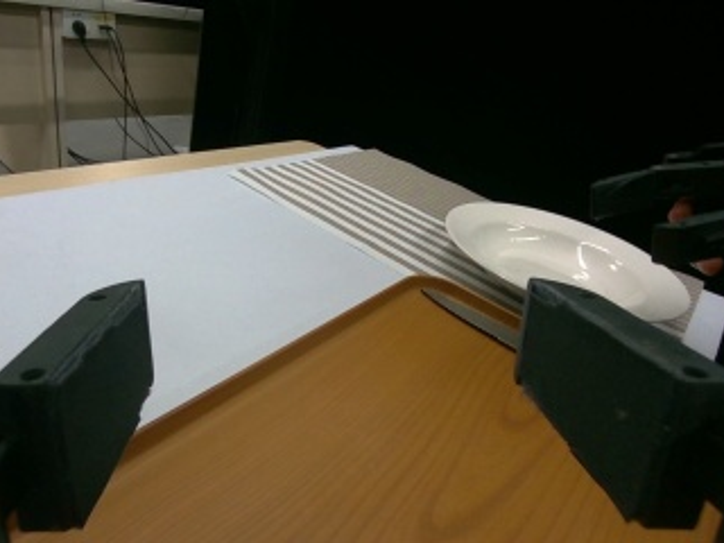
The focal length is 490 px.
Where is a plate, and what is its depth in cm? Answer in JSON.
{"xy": [566, 254], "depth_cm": 49.0}
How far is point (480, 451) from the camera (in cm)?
26.7
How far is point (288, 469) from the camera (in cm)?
23.5
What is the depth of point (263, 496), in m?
0.220
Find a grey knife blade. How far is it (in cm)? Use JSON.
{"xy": [476, 317], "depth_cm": 38.3}
